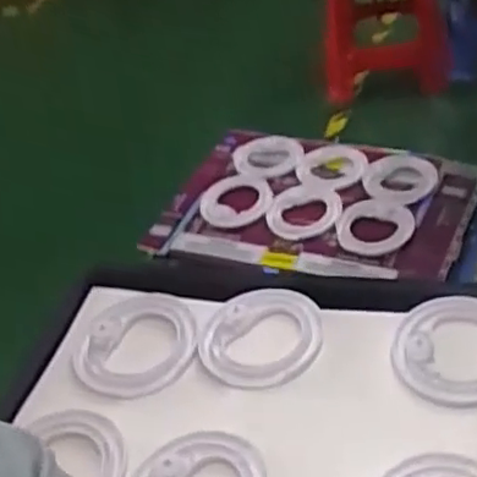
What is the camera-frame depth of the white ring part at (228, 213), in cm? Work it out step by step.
Edges: (199, 202), (272, 202)
True size parallel to the image plane ≈ 13.5 cm
Size in the image = 272 - 199 = 73 px
Focal length ≈ 760 px
Distance from the camera = focal length × true size / size in the image = 760 × 13.5 / 73 = 140.5 cm
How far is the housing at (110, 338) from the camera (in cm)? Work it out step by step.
Edges: (73, 357), (192, 357)
True size parallel to the image plane ≈ 13.0 cm
Size in the image = 192 - 73 = 119 px
Distance from the camera = focal length × true size / size in the image = 760 × 13.0 / 119 = 83.0 cm
